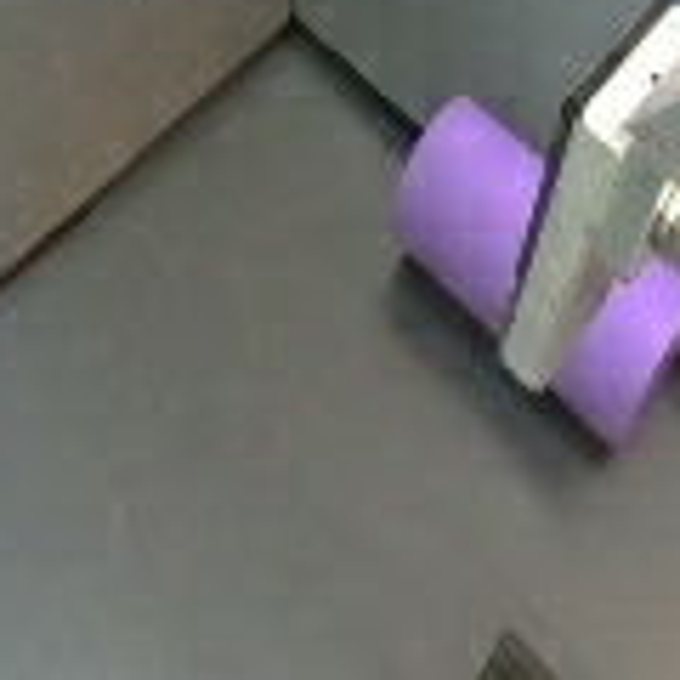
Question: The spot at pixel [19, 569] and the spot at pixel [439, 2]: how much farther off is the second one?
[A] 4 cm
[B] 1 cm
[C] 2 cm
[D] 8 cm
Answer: D

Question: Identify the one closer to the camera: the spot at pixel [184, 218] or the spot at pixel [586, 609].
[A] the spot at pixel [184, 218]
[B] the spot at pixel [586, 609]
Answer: B

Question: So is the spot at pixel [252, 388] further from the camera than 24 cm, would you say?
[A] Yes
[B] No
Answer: A

